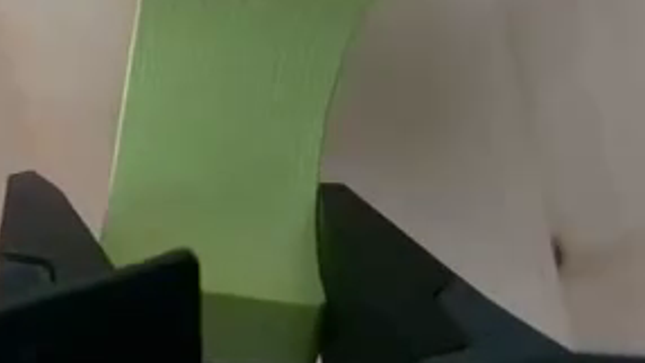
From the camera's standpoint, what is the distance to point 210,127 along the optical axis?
0.094m

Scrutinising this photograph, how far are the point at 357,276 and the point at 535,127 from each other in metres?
0.067

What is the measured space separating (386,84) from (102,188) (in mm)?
54

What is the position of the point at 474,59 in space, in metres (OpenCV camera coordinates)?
(0.026, -0.022, 0.132)

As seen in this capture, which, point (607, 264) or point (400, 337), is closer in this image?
point (400, 337)

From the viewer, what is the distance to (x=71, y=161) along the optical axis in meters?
0.125

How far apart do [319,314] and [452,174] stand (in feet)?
0.162

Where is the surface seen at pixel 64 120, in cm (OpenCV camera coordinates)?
(-4.5, -1.0, 12.2)

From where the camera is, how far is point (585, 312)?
0.493ft

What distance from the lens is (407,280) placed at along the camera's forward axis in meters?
0.081

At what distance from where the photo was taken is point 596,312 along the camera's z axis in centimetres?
15.1

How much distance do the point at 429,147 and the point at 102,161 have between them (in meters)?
0.058

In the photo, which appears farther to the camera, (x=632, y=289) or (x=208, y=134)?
(x=632, y=289)

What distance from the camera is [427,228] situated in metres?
0.139

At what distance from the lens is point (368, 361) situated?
0.263 ft

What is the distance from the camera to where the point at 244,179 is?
96mm
